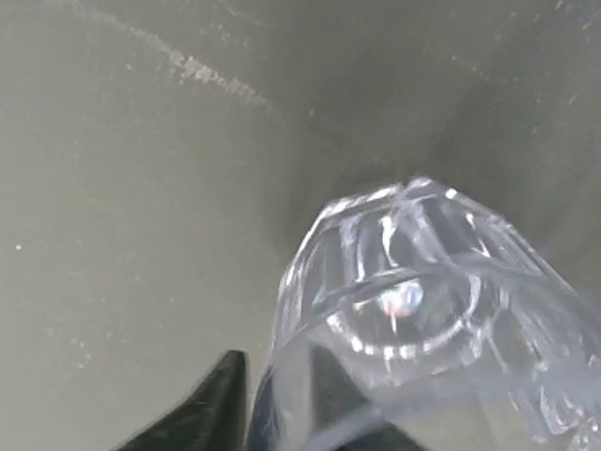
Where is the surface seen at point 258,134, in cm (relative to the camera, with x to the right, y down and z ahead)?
(-1.1, -2.2, 16.1)

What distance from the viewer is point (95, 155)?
6.58 inches

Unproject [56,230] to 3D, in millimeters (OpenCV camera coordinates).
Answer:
(-69, 2, 180)

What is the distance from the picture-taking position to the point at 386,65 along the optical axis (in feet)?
0.494

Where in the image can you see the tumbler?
(424, 303)

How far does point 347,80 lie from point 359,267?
4.8 centimetres

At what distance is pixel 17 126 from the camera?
6.48 inches

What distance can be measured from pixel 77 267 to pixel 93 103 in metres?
0.053

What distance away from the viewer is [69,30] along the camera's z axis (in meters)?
0.151

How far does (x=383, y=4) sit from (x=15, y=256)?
125mm

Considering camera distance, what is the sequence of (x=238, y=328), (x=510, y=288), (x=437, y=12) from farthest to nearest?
(x=238, y=328) > (x=510, y=288) > (x=437, y=12)

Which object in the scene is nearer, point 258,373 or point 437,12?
point 437,12

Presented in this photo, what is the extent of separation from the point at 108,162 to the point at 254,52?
0.161 feet

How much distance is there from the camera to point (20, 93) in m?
0.160

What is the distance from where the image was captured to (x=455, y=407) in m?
0.203

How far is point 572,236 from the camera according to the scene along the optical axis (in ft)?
0.560

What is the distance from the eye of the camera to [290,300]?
183 mm

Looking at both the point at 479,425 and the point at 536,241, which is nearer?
the point at 536,241
